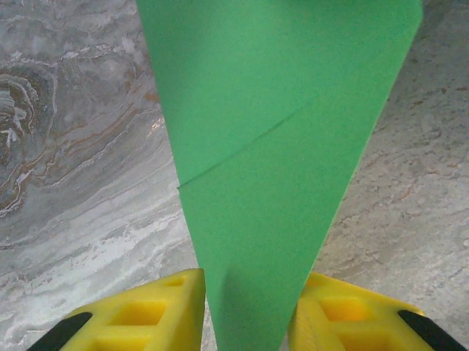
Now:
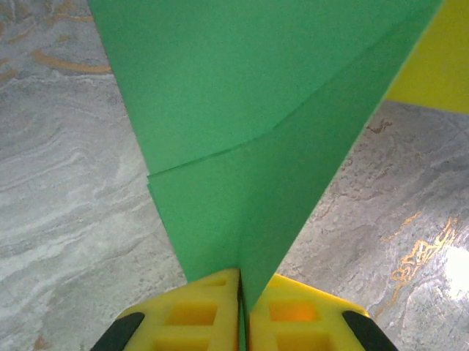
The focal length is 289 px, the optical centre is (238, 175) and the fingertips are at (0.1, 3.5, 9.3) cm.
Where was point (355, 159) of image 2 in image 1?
[444, 130]
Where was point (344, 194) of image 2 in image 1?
[432, 172]
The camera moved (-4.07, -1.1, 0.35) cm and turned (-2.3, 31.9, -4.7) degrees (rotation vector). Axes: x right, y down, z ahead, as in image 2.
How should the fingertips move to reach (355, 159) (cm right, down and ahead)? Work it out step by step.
Match in image 1: (444, 130)
Lens distortion: small
With the camera's turn undone = (444, 130) rotated by (2.3, -31.9, 4.7) degrees = (259, 135)
Disparity in x = 259 − 355 = -96 px
Pixels from centre = 259 − 238 = 21 px
Depth = (focal length × move right − pixels from centre × move ahead) ÷ disparity = (289 × (-4.07) − 21 × 0.35) ÷ (-96) = (-1176.23 − 7.35) ÷ (-96) = -1183.58 ÷ (-96) = 12.3 cm
Right of the camera = (x − centre x) × depth ÷ focal length = (355 − 238) × 12.3 ÷ 289 = 5.0 cm
Down from the camera = (y − centre y) × depth ÷ focal length = (159 − 175) × 12.3 ÷ 289 = -0.7 cm
Offset = (right, down, depth) − fingertips = (5.0, -0.7, 12.3) − (0.1, 3.5, 9.3) = (4.9, -4.2, 3.0) cm
Would the fingertips close on that exact spot? no
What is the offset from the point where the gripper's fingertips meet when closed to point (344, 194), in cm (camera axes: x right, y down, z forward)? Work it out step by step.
Match in image 1: (432, 172)
Lens distortion: small
With the camera's turn undone = (432, 172) rotated by (2.3, -31.9, 4.7) degrees = (248, 169)
Disparity in x = 248 − 344 = -96 px
Pixels from centre = 248 − 238 = 10 px
Depth = (focal length × move right − pixels from centre × move ahead) ÷ disparity = (289 × (-4.07) − 10 × 0.35) ÷ (-96) = (-1176.23 − 3.5) ÷ (-96) = -1179.73 ÷ (-96) = 12.3 cm
Right of the camera = (x − centre x) × depth ÷ focal length = (344 − 238) × 12.3 ÷ 289 = 4.5 cm
Down from the camera = (y − centre y) × depth ÷ focal length = (194 − 175) × 12.3 ÷ 289 = 0.8 cm
Offset = (right, down, depth) − fingertips = (4.5, 0.8, 12.3) − (0.1, 3.5, 9.3) = (4.4, -2.7, 3.0) cm
Would the fingertips close on that exact spot? no
